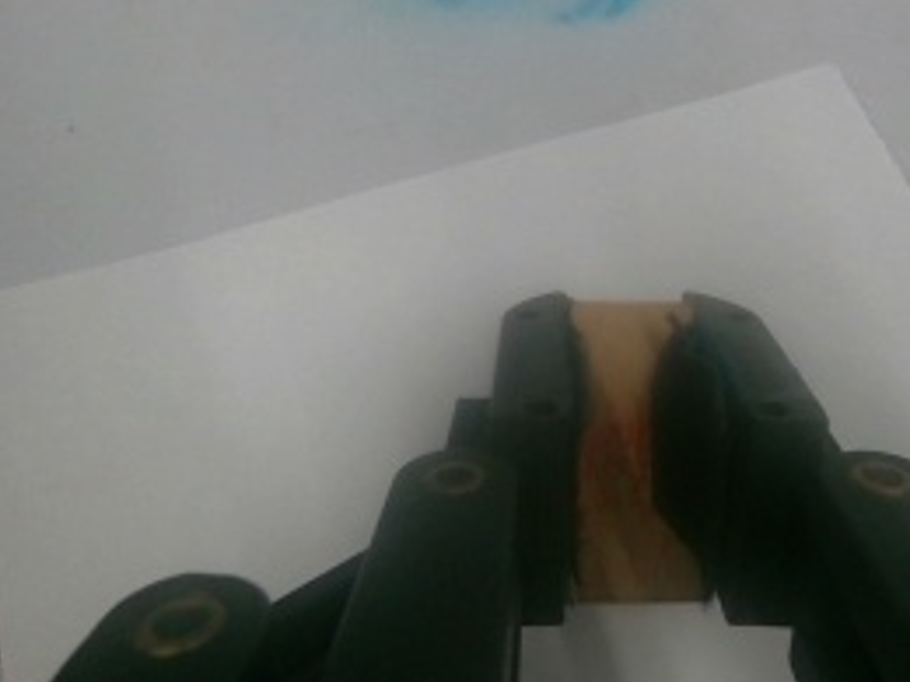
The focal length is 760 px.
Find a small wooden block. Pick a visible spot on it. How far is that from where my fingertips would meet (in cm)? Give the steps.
Where the fingertips would meet: pixel (622, 383), depth ≈ 11.2 cm
Small wooden block: pixel (631, 445), depth ≈ 9.1 cm
Ahead = object depth - fingertip depth = 9.1 - 11.2 = -2.1 cm
Right of the fingertips ≈ 0.0 cm
Down from the fingertips ≈ 0.6 cm
Straight-line distance = √(ahead² + right² + down²) = √((-2.1)² + 0.0² + 0.6²) = 2.2 cm
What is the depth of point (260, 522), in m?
0.10
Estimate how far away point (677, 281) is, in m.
0.12
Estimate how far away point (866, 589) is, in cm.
6.1
